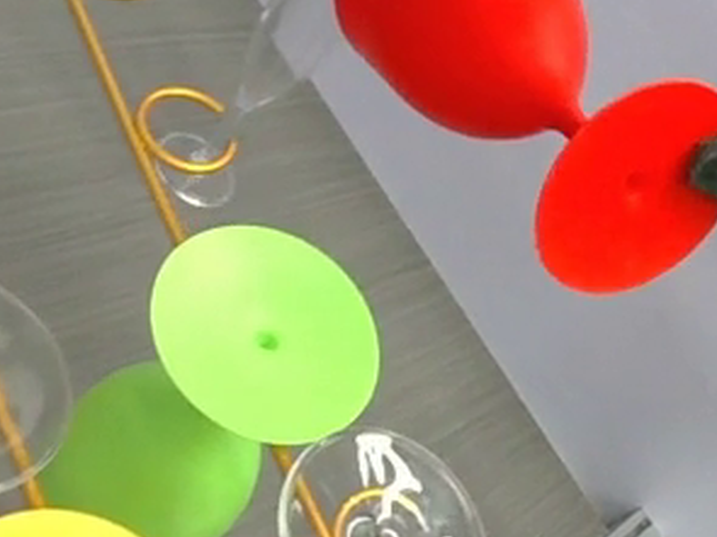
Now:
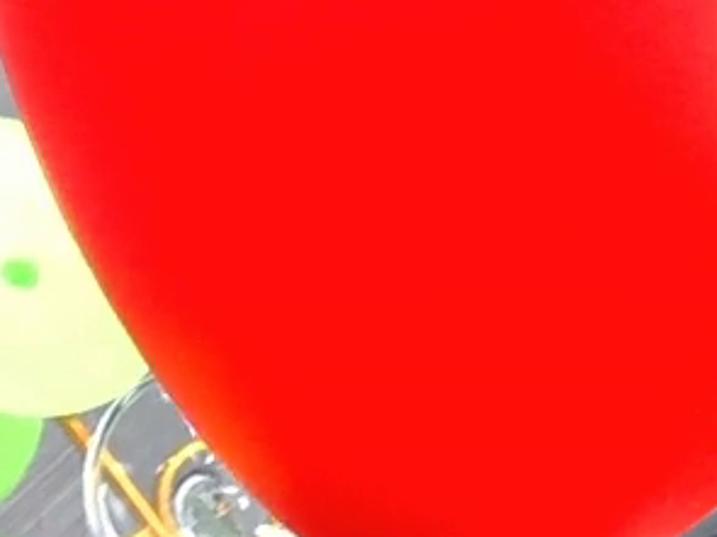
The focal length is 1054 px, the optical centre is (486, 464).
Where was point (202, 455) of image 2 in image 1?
[373, 501]
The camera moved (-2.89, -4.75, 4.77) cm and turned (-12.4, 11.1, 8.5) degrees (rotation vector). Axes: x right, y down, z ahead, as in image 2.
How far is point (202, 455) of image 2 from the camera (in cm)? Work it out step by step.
Same point in image 1: (373, 501)
Lens distortion: small
Without the rotation = (373, 501) rotated by (12.4, -11.1, -8.5) degrees = (146, 301)
Shift in y = 301 - 455 = -154 px
Pixels from centre = 301 - 464 = -163 px
Depth = (focal length * move down - pixels from centre * move ahead) / shift = (1054 * (-4.75) - (-163) * 4.77) / (-154) = (-5006.5 - (-777.51)) / (-154) = -4228.99 / (-154) = 27.5 cm
